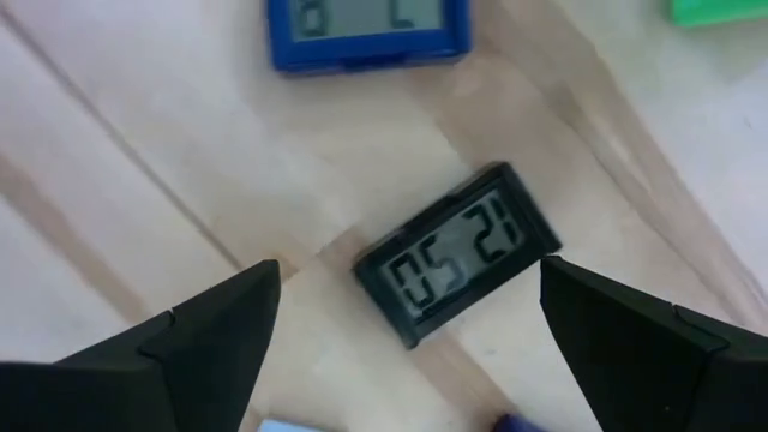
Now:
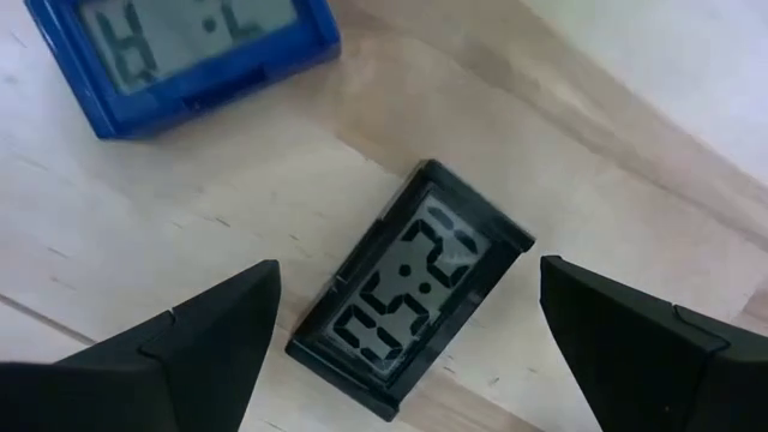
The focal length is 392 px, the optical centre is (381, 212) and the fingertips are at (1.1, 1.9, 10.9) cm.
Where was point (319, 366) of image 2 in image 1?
[369, 291]
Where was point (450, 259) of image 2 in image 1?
[494, 242]
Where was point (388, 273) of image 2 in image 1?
[443, 237]
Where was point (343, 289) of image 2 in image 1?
[405, 239]
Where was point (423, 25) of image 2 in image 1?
[527, 60]
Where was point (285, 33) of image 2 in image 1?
[430, 34]
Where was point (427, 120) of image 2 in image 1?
[506, 132]
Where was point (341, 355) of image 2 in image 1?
[388, 288]
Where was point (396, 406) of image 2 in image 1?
[417, 340]
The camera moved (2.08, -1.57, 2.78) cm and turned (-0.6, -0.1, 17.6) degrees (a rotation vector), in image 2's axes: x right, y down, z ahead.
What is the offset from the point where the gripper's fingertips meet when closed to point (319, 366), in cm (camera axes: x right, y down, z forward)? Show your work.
In image 1: (369, 291)
Lens distortion: small
With the camera's turn undone = (369, 291) rotated by (0.6, 0.1, -17.6) degrees = (393, 287)
Shift in y = 287 - 366 = -79 px
Pixels from centre = 287 - 212 = 75 px
Depth = (focal length · move down - pixels from centre · move ahead) / shift = (392 · (-1.57) - 75 · 2.78) / (-79) = (-615.44 - 208.5) / (-79) = -823.94 / (-79) = 10.4 cm
Right of the camera = (x - centre x) · depth / focal length = (319 - 381) · 10.4 / 392 = -1.6 cm
Down from the camera = (y - centre y) · depth / focal length = (366 - 212) · 10.4 / 392 = 4.1 cm
From the fingertips = (right, down, depth) - fingertips = (-1.6, 4.1, 10.4) - (1.1, 1.9, 10.9) = (-2.7, 2.2, -0.5) cm
Between the fingers? no
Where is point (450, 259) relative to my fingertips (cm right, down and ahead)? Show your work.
In image 1: (494, 242)
Lens distortion: small
With the camera's turn undone = (494, 242) rotated by (0.6, 0.1, -17.6) degrees = (498, 202)
Shift in y = 202 - 259 = -57 px
Pixels from centre = 202 - 212 = -10 px
Depth = (focal length · move down - pixels from centre · move ahead) / shift = (392 · (-1.57) - (-10) · 2.78) / (-57) = (-615.44 - (-27.8)) / (-57) = -587.64 / (-57) = 10.3 cm
Right of the camera = (x - centre x) · depth / focal length = (450 - 381) · 10.3 / 392 = 1.8 cm
Down from the camera = (y - centre y) · depth / focal length = (259 - 212) · 10.3 / 392 = 1.2 cm
From the fingertips = (right, down, depth) - fingertips = (1.8, 1.2, 10.3) - (1.1, 1.9, 10.9) = (0.7, -0.7, -0.6) cm
Between the fingers? yes
